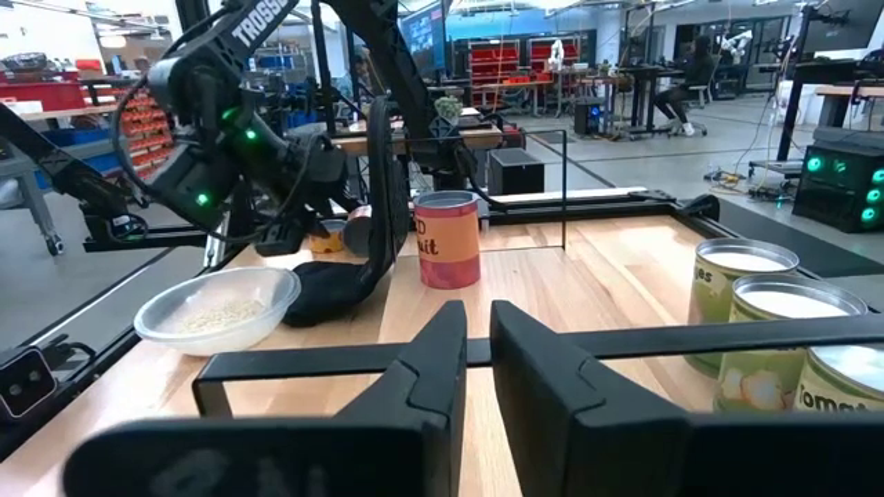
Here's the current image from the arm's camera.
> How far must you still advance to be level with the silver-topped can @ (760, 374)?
Approx. 14.0 cm
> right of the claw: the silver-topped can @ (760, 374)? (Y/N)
Y
